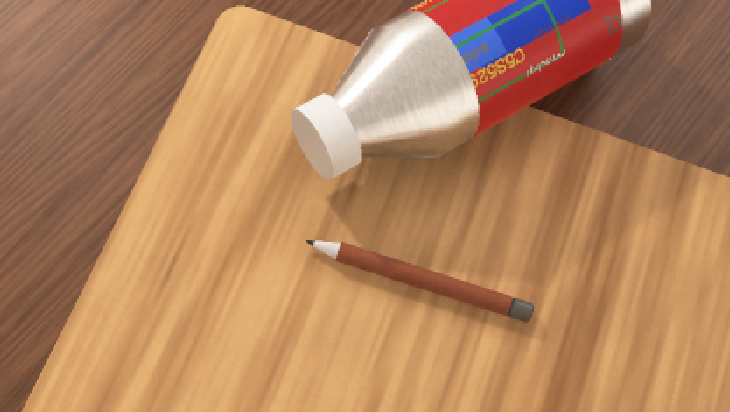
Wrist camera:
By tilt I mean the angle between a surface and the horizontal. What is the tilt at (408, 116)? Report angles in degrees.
52
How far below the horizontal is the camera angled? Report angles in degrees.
64
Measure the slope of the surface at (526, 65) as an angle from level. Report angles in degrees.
51
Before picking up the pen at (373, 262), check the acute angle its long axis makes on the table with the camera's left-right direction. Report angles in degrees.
17
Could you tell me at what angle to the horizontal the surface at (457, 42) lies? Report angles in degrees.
9
